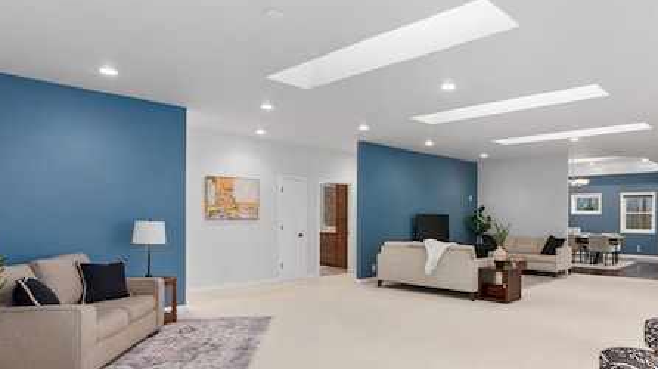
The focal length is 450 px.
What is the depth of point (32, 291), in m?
3.584
